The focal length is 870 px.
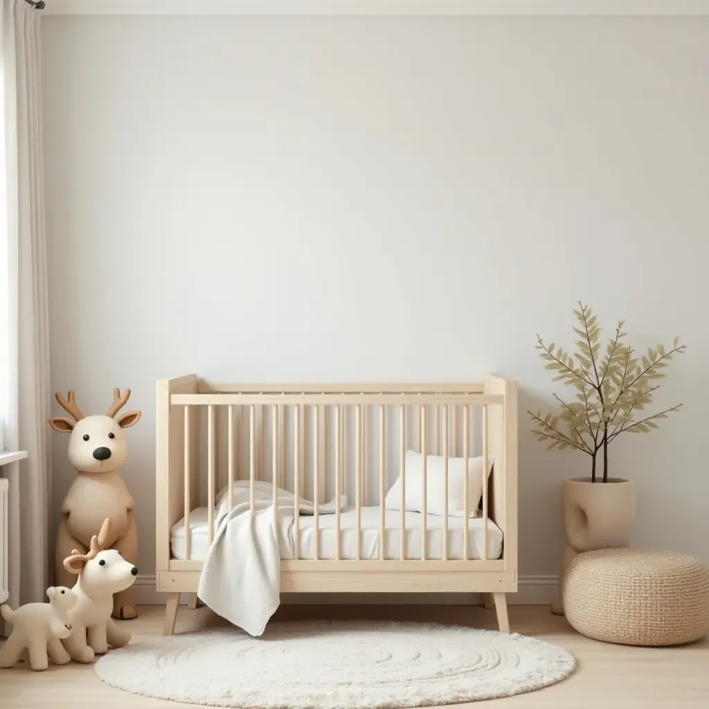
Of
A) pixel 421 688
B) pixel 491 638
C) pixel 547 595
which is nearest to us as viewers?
pixel 421 688

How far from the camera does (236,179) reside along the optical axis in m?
3.44

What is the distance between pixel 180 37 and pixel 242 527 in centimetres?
193

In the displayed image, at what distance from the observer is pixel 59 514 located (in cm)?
338

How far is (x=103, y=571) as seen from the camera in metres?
2.61

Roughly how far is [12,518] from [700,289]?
8.79ft

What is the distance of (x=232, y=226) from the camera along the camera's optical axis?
11.3 feet

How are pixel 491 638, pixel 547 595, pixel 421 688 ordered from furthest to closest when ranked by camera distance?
pixel 547 595
pixel 491 638
pixel 421 688

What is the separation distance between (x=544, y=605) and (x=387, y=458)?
2.71ft

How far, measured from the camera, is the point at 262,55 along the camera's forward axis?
3428 millimetres

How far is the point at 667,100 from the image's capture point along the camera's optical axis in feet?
11.2

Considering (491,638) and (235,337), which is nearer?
(491,638)

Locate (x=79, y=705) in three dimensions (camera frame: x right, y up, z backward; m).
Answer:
(-0.71, -0.91, -2.26)

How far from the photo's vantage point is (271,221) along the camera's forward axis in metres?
3.44

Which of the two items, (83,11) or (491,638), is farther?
(83,11)

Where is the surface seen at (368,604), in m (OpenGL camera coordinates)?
(0.05, -0.96, -3.35)

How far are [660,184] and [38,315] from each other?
7.96ft

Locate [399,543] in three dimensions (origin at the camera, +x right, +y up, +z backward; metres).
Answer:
(0.15, -0.62, -2.86)

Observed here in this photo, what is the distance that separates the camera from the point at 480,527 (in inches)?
113

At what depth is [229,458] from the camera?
113 inches

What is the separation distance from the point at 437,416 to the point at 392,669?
1112mm

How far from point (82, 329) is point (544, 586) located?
2.07 meters
